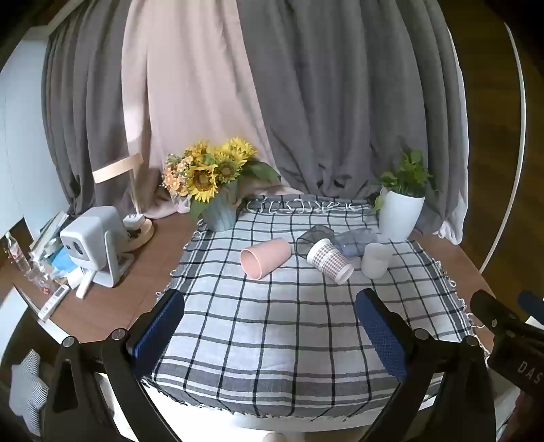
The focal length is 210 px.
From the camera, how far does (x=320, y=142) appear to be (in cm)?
58.8

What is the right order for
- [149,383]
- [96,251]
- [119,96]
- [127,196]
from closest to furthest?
[149,383], [96,251], [119,96], [127,196]

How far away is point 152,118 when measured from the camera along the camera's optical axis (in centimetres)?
54.8

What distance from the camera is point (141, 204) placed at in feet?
2.377

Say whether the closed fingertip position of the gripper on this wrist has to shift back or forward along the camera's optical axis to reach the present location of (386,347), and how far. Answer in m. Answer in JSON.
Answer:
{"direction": "back", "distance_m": 0.065}

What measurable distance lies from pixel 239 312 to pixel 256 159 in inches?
18.57

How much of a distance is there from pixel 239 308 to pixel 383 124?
0.657 metres

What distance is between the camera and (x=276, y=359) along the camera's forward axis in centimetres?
29.7

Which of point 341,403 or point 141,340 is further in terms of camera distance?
point 341,403

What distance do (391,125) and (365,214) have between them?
0.318m

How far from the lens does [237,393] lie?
0.245m

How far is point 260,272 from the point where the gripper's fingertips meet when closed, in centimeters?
29.7

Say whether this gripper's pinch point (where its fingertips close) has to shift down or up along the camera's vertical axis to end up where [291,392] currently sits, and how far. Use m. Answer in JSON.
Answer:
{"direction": "down", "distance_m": 0.209}

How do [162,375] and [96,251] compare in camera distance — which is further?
[96,251]

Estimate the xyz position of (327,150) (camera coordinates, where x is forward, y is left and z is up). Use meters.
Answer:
(0.605, -0.184, 0.252)

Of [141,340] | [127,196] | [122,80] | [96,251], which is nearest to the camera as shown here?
[141,340]

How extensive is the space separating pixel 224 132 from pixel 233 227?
311mm

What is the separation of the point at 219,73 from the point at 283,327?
2.224ft

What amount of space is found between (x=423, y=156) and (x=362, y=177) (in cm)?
22.2

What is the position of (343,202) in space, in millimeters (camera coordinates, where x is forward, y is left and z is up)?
(692, -259, 99)

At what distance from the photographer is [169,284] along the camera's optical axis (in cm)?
44.9

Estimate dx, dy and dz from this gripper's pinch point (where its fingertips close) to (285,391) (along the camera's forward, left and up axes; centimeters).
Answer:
(11.7, -2.4, -20.7)

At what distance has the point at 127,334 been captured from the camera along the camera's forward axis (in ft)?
0.199

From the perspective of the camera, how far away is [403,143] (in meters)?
0.502

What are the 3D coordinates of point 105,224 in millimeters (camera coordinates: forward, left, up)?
(401, 404, 16)

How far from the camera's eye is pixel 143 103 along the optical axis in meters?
0.525

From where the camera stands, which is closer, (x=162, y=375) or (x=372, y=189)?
(x=162, y=375)
